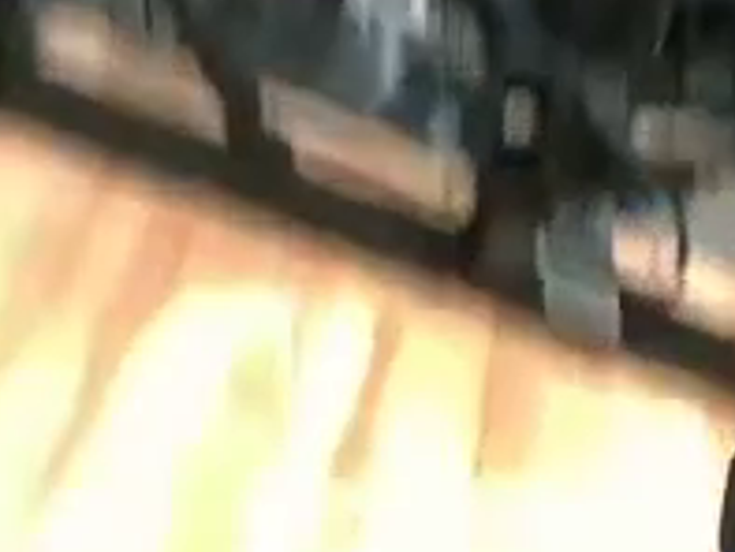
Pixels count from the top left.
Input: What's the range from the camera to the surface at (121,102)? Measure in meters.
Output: Looks like 0.803 meters.
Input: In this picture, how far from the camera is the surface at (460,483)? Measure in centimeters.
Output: The surface at (460,483) sits about 61.3 centimeters away.
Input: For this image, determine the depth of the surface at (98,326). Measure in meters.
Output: Somewhere near 0.620 meters.
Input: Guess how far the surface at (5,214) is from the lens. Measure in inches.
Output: Somewhere near 26.6 inches.
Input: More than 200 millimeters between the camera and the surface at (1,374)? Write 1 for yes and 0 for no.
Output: 1
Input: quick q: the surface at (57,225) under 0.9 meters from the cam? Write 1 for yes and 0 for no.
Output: 1
